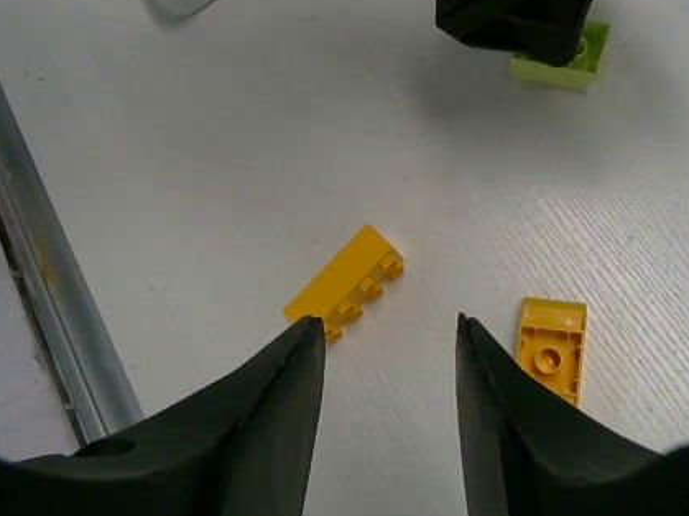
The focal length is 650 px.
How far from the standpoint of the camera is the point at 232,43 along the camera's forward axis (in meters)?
0.421

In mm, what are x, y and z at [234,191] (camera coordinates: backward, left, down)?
(-396, 65, -40)

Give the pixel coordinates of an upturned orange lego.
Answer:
[551,347]

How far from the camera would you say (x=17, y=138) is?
456mm

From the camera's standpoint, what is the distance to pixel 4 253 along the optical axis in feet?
1.414

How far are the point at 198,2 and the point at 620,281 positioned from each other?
0.315 m

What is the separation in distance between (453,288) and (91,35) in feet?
1.000

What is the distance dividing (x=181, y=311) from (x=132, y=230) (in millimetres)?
63

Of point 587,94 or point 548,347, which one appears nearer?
point 548,347

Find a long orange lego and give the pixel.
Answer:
[346, 283]

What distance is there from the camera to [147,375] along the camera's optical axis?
0.386 m

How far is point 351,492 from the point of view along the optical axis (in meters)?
0.336

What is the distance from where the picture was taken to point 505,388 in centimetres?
9.7

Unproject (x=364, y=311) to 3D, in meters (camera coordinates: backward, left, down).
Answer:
(-0.355, -0.012, 0.029)

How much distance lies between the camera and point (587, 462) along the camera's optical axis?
68mm

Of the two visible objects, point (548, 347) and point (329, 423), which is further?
point (329, 423)

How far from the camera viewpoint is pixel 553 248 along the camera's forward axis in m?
0.333

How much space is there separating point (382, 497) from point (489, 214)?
160 millimetres

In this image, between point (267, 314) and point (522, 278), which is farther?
point (267, 314)
